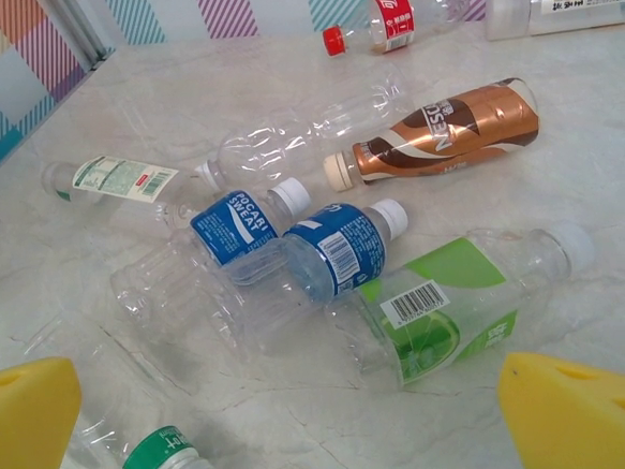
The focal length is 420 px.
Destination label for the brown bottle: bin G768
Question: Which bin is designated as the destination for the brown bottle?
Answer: G768

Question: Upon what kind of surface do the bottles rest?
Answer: A pale, marbled surface

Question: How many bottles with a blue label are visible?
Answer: Two

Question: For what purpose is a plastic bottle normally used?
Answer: Holding drinks

Question: Euclidean distance, fingertips → the green label at (446, 308)? Round it. Reply in plain English.
Answer: 16 cm in a straight line.

